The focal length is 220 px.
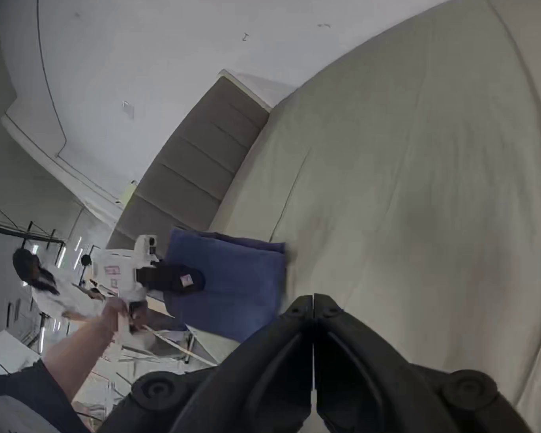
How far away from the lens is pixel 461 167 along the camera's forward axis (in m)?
0.200

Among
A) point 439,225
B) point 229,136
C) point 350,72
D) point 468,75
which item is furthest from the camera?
point 229,136

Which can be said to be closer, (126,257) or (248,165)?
(126,257)

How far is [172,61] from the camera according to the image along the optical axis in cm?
113.3

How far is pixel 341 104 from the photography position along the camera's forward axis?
0.539 m

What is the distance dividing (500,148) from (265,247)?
0.403m

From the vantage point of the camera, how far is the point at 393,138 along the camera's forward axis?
32.3 centimetres

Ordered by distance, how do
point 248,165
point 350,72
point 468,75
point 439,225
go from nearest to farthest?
1. point 439,225
2. point 468,75
3. point 350,72
4. point 248,165

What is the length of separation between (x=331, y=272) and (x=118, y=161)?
3.869 m

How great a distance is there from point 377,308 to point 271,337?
0.198 metres

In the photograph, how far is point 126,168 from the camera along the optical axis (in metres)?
3.212

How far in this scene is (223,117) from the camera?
41.27 inches

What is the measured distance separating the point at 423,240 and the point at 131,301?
486 mm

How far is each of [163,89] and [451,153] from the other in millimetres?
1784

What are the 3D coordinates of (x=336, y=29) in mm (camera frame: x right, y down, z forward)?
(242, -793, 699)

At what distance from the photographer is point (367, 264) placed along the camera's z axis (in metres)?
0.262

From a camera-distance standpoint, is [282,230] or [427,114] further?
[282,230]

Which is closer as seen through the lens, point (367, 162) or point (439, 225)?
point (439, 225)

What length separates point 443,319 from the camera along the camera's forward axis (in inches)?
6.14

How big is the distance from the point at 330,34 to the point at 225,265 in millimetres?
982

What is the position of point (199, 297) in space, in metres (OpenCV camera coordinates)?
(-0.136, 0.149, 0.395)

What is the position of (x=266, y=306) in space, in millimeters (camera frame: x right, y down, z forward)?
(-10, 151, 361)

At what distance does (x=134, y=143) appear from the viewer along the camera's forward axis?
7.630ft
